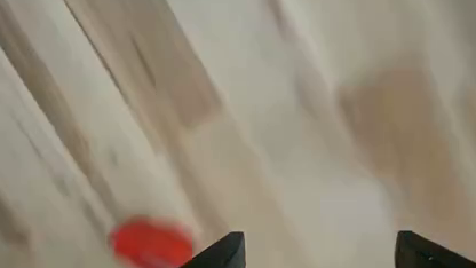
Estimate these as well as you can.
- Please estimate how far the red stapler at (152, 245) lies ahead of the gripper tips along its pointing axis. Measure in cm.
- 6 centimetres
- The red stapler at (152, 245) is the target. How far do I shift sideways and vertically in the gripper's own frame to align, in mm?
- left 77 millimetres; down 35 millimetres
